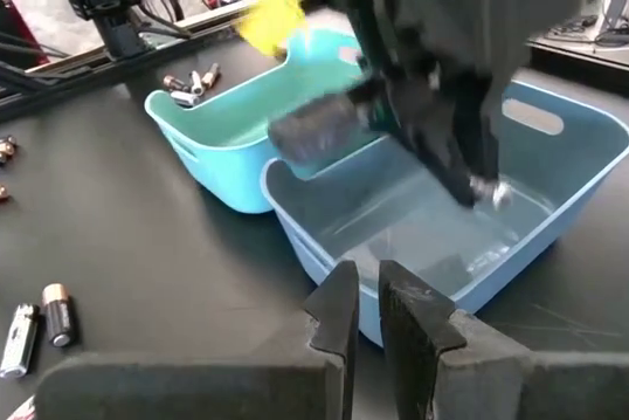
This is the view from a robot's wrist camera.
Input: If someone wants to set a spoon beside the silvery-white battery @ (21,337) on the side opposite the gripper, which side, right or left, in the camera's view should they use?
Output: left
Input: To push the dark battery @ (57,303) off the farther of the photo's left and right edges, which side of it do I poke, right or left?
Output: left
Input: If the gripper moved left, as seen from its wrist camera, would that carry it toward the silvery-white battery @ (21,337)?
Output: yes
